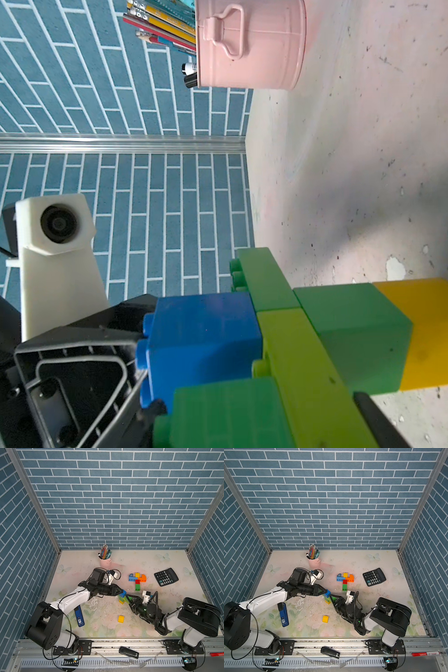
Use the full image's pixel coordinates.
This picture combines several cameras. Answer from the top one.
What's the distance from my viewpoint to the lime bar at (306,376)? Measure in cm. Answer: approximately 8.1 centimeters
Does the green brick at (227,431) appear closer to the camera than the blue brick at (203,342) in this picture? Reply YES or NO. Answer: YES
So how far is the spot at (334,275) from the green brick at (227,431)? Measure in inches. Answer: approximately 8.7 inches
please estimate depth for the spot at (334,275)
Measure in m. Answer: approximately 0.267 meters
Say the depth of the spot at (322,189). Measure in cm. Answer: approximately 29.3 centimeters
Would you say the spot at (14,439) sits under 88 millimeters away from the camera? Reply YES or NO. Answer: NO
